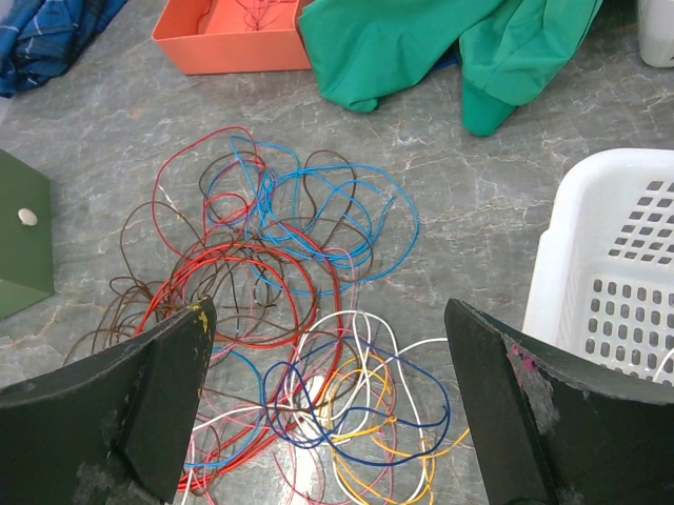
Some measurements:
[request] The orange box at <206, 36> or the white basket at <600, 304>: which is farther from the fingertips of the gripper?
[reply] the orange box
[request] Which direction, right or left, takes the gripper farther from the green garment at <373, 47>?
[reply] left
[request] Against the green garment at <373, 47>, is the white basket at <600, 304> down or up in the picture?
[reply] down
